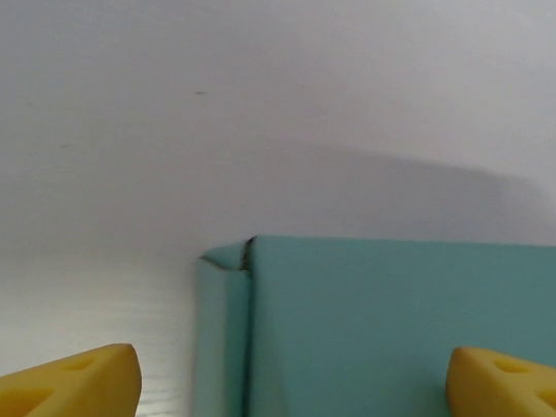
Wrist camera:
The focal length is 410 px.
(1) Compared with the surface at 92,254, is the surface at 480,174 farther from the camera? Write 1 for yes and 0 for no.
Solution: 1
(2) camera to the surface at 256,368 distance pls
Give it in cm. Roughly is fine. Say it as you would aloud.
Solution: Ten centimetres.
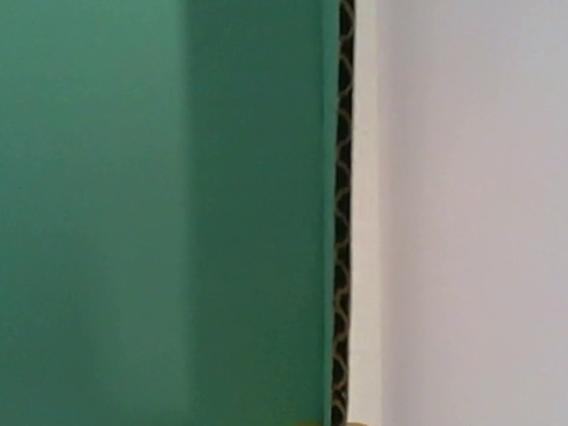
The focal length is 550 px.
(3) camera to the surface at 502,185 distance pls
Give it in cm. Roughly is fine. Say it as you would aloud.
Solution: Forty-nine centimetres.
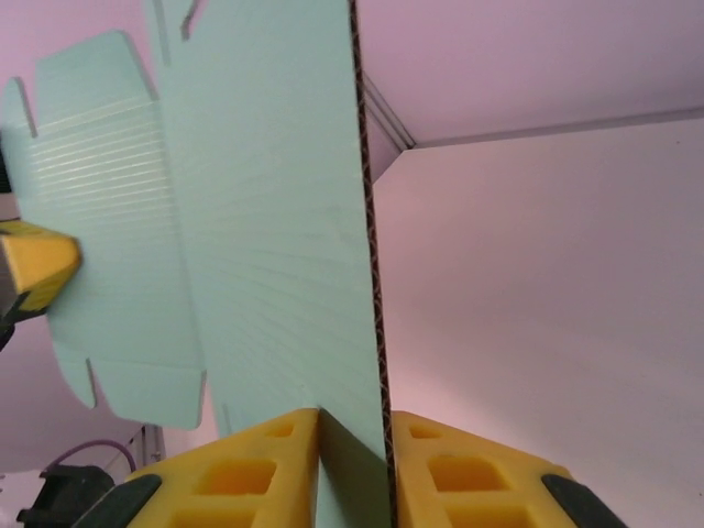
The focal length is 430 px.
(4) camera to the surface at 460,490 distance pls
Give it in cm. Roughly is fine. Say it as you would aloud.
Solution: Seven centimetres.
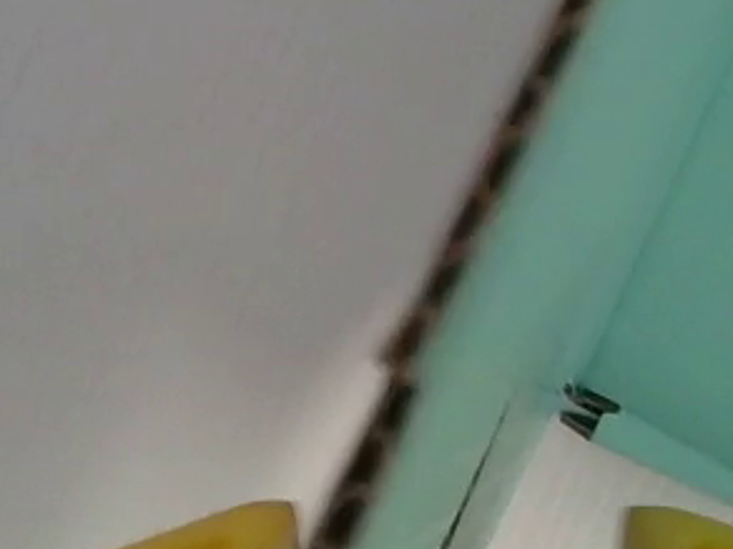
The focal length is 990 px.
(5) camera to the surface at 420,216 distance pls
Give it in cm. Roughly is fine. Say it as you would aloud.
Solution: Twenty-two centimetres.
